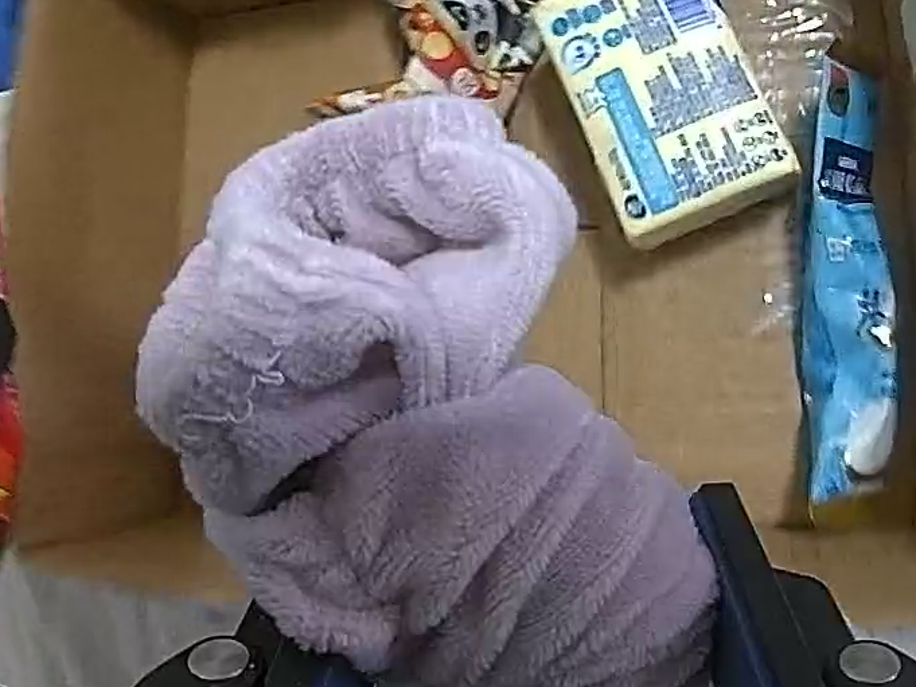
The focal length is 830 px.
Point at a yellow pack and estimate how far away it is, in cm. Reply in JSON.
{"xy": [663, 90], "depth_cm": 27.6}
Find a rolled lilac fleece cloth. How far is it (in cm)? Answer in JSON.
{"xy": [414, 373], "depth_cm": 8.4}
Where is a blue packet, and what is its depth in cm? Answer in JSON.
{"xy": [845, 265], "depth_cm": 27.3}
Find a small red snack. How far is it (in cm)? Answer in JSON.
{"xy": [455, 36], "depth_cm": 30.7}
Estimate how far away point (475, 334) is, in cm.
8.7
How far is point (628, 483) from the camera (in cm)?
9.2
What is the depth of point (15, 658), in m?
0.353
